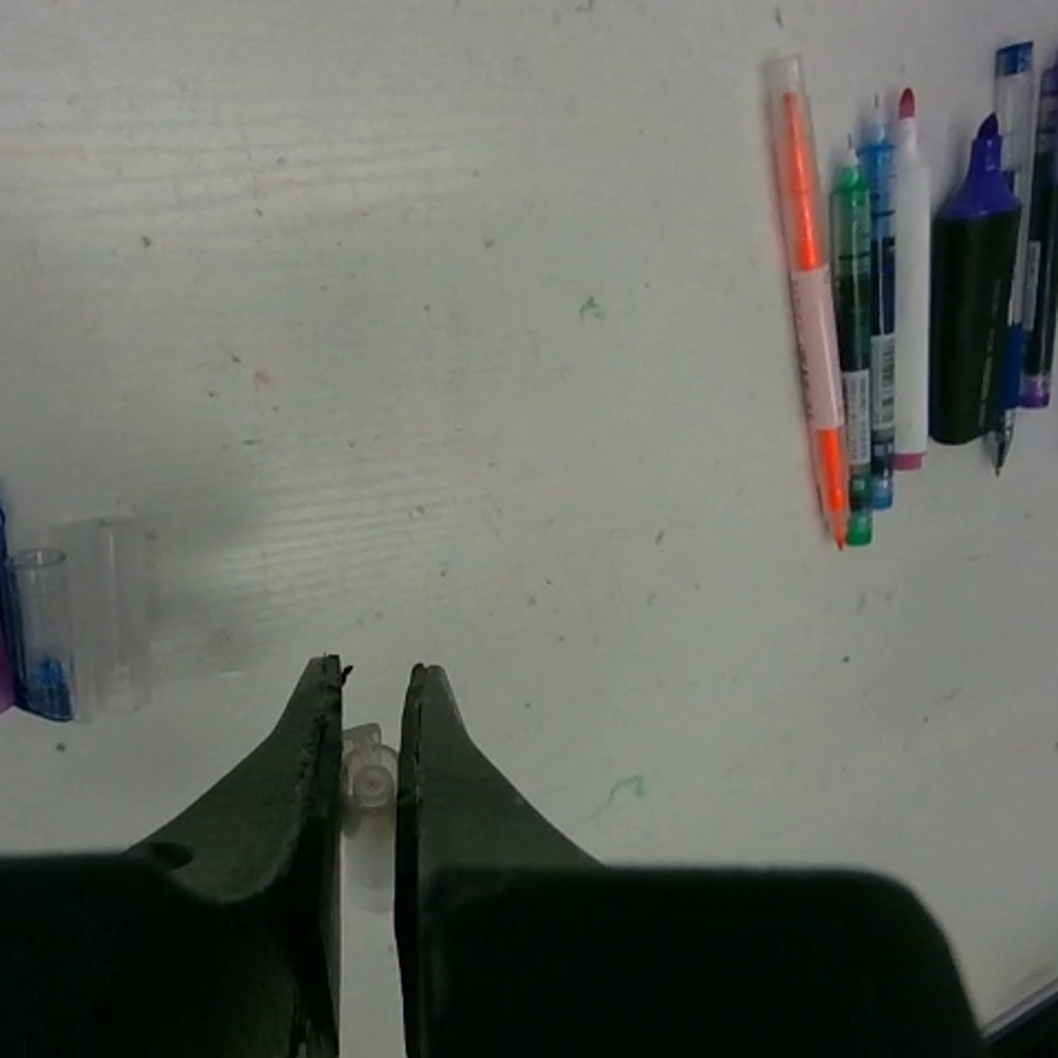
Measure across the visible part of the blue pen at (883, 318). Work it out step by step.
True span: about 12.0 cm
Opposite edges: (875, 102), (890, 505)
Apparent span = sqrt((890 - 875)^2 + (505 - 102)^2) = 403 px
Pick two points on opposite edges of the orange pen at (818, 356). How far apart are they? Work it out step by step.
True span: about 14.4 cm
Opposite edges: (783, 59), (841, 547)
Apparent span = sqrt((841 - 783)^2 + (547 - 59)^2) = 491 px
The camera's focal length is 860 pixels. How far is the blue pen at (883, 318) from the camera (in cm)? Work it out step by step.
Depth = focal length * true span / apparent span = 860 * 12.0 / 403 = 25.6 cm
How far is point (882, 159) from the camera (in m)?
0.237
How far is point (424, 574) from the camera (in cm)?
21.3
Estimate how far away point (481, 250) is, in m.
0.196
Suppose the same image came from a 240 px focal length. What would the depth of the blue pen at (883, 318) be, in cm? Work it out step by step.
Depth = focal length * true span / apparent span = 240 * 12.0 / 403 = 7.1 cm
